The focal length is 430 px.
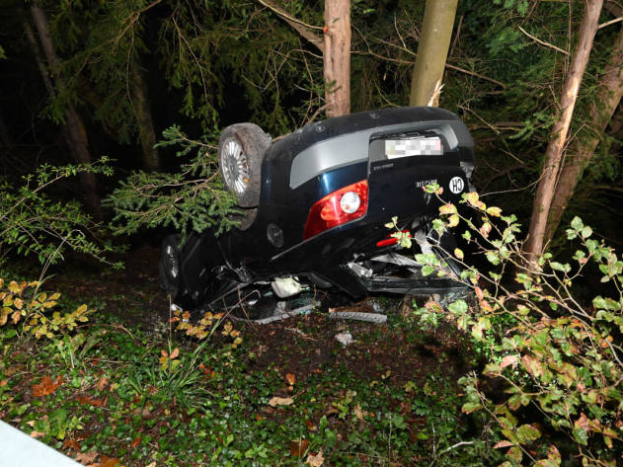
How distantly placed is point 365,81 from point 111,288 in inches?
222

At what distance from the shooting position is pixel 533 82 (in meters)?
5.04

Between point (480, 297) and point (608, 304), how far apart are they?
1.91ft

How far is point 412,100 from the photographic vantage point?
17.0 feet

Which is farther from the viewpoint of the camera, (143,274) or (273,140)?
(143,274)

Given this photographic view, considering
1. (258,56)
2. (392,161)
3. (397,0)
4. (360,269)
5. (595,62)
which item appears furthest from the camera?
(397,0)

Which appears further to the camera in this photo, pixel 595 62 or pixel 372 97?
pixel 372 97

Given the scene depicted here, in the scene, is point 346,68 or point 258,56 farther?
point 258,56

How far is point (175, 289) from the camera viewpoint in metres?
5.88

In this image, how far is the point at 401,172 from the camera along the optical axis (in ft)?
11.3

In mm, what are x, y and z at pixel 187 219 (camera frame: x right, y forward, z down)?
(-1201, 4160, -133)

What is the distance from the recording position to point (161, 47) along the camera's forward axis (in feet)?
22.6

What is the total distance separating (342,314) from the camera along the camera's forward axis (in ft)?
17.6

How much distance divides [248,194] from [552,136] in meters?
3.45

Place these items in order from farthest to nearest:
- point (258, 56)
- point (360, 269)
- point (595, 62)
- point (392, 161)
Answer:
point (258, 56) > point (595, 62) > point (360, 269) > point (392, 161)

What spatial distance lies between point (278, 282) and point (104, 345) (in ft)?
5.95

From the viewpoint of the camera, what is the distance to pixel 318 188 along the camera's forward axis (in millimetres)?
3324

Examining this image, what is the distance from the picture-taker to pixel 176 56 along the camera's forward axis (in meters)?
6.66

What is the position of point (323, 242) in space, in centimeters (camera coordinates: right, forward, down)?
(10, 350, 7)

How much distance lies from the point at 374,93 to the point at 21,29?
32.8 ft

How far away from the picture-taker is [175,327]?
5724 millimetres

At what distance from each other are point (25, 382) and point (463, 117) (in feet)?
20.8

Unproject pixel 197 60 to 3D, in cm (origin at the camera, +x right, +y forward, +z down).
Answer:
(-172, 653, -262)
